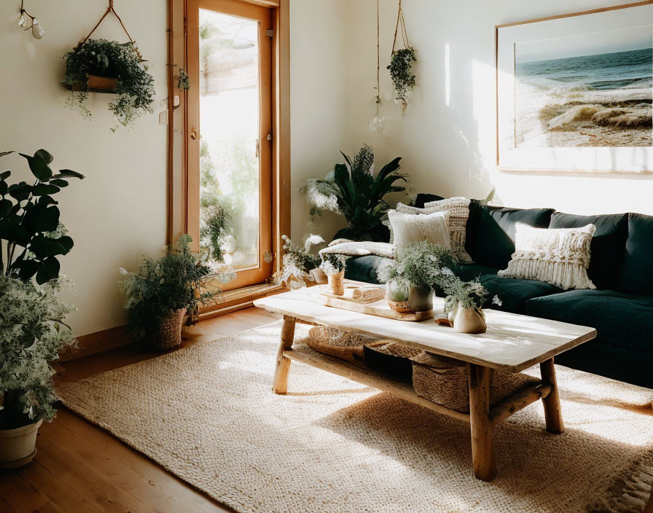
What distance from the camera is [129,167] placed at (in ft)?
12.5

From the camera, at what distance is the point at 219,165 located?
4.45 meters

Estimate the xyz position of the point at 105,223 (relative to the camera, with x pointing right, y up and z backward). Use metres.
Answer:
(-1.36, 0.20, -3.71)

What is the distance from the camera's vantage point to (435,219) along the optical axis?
421cm

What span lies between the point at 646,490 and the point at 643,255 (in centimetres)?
174

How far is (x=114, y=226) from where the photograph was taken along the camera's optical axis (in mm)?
3760

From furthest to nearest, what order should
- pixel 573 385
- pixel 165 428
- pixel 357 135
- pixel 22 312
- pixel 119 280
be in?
pixel 357 135
pixel 119 280
pixel 573 385
pixel 165 428
pixel 22 312

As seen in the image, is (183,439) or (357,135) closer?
(183,439)

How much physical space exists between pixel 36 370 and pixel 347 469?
1.26 metres

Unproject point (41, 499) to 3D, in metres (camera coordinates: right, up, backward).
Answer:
(-1.02, -0.87, -2.16)

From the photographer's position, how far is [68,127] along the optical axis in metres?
3.47

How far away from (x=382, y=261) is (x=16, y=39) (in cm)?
254

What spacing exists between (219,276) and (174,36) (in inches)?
63.7

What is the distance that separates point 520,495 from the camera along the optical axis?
2162mm

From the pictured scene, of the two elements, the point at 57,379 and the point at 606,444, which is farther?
the point at 57,379

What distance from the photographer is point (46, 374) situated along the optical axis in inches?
93.9

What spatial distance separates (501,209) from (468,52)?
4.40 feet

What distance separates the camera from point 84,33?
3.50 meters

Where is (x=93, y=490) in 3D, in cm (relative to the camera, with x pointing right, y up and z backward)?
(-86, -86, -222)

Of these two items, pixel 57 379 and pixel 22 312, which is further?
pixel 57 379

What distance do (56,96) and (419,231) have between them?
2402 mm

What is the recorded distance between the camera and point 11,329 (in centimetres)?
225

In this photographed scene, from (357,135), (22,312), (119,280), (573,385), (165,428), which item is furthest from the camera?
(357,135)
